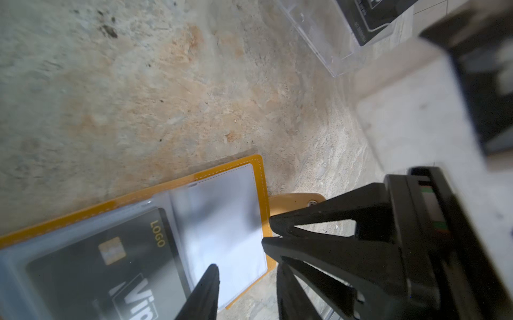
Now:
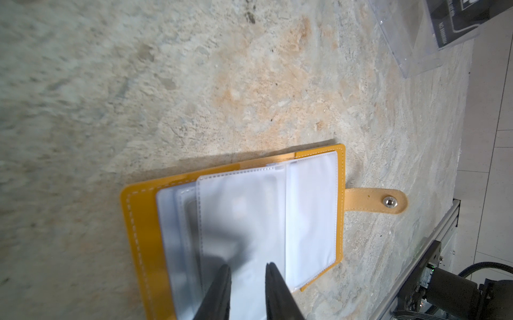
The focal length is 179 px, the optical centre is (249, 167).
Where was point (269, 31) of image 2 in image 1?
[141, 44]
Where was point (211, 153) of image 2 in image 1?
[74, 188]
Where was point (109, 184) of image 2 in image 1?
out of view
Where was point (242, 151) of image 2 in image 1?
[120, 179]
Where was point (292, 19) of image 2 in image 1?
[175, 28]
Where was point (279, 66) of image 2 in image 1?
[163, 81]
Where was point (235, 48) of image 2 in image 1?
[91, 68]
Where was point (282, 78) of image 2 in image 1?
[170, 93]
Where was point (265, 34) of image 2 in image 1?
[136, 48]
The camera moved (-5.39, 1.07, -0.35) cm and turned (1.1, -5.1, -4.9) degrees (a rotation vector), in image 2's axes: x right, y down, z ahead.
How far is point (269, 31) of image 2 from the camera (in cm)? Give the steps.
Same point in image 1: (141, 44)
Lens distortion: small, but non-square pixels can throw off triangulation
Depth ≈ 10.2 cm
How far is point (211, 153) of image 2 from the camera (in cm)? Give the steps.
Same point in image 1: (74, 188)
Lens distortion: small
Without the rotation = (74, 188) rotated by (-1.1, 5.1, 4.9) degrees = (101, 176)
Shift in x = 101 − 211 = -110 px
Pixels from centre = 101 − 249 = -148 px
Depth = (focal length × move right − pixels from centre × move ahead) ÷ shift = (179 × (-5.39) − (-148) × (-0.35)) ÷ (-110) = (-964.81 − 51.8) ÷ (-110) = -1016.61 ÷ (-110) = 9.2 cm
